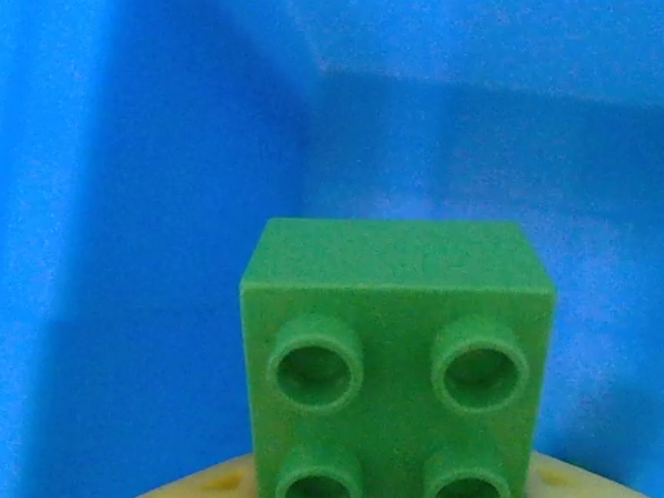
Which sits closer to the camera, the green lego at (397, 397) or the point at (637, 397), in this frame?
Answer:
the green lego at (397, 397)
Which is further off, the point at (520, 306) or the point at (541, 51)?
Answer:
the point at (541, 51)
please estimate depth for the point at (391, 63)
No need to be exact.
Answer:
roughly 173mm
Range to the point at (106, 383)? No need to be exact.
Answer:
roughly 98mm
